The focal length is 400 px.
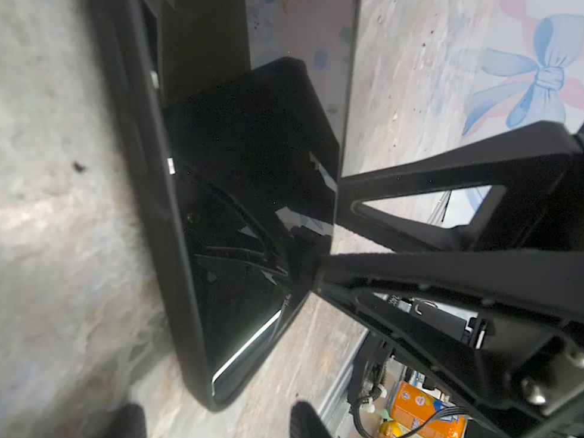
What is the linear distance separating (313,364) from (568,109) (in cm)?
52.0

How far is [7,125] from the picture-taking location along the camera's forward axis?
4.6cm

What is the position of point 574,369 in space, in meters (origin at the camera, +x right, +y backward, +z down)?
(0.073, -0.125, 0.037)

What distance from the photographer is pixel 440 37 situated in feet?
0.91

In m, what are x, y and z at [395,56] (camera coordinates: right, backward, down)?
(0.047, -0.200, -0.073)

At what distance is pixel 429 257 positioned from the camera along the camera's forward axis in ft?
0.41

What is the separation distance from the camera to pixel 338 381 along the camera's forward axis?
0.33 m

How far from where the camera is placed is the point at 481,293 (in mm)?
116

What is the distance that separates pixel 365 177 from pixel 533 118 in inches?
21.37

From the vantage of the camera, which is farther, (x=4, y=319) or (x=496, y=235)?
(x=496, y=235)

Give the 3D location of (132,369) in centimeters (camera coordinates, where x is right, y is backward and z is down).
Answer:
(-3.6, -8.7, 3.2)

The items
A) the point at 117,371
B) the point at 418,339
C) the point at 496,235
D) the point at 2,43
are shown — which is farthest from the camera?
the point at 496,235

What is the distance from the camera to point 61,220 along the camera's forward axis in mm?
59

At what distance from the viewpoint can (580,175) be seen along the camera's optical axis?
143 millimetres

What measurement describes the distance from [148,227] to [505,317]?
9.5 centimetres

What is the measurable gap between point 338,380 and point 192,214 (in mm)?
270

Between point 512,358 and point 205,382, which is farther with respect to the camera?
point 512,358

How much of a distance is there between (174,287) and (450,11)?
0.27 metres

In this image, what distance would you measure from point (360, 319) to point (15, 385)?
10.6cm

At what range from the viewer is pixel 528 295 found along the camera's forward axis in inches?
4.41

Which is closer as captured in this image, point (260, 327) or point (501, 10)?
point (260, 327)

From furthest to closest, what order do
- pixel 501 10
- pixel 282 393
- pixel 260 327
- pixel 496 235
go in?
pixel 501 10
pixel 282 393
pixel 496 235
pixel 260 327

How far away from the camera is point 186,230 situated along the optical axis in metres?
0.08
